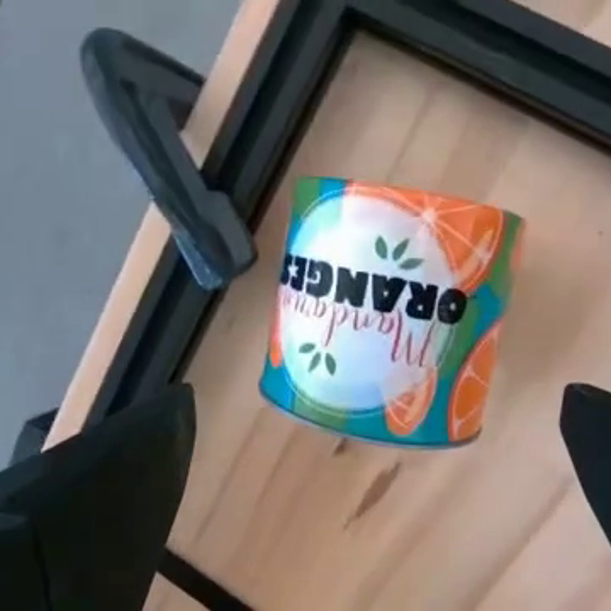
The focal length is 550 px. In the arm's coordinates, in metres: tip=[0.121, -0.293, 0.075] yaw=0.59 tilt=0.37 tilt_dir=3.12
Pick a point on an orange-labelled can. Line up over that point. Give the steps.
Orange-labelled can: at (389, 318)
Where the gripper would land: (409, 373)
Gap right in the image: about -0.006 m
Gap up in the image: about 0.013 m
Image right, in the arm's axes = (cos(yaw), sin(yaw)) = (cos(0.59), sin(0.59)) = (0.831, 0.556)
Image up, in the arm's axes = (-sin(yaw), cos(yaw)) = (-0.556, 0.831)
Move = gap right * image right + gap up * image up = -0.006 * (0.831, 0.556) + 0.013 * (-0.556, 0.831) = (-0.012, 0.007) m
Target = tip + move = (0.121, -0.293) + (-0.012, 0.007) = (0.109, -0.286) m
Length of the move = sqrt((-0.012)^2 + 0.007^2) = 0.014 m
Lined up before moving (within 0.02 m)? 0.014 < 0.02, so yes
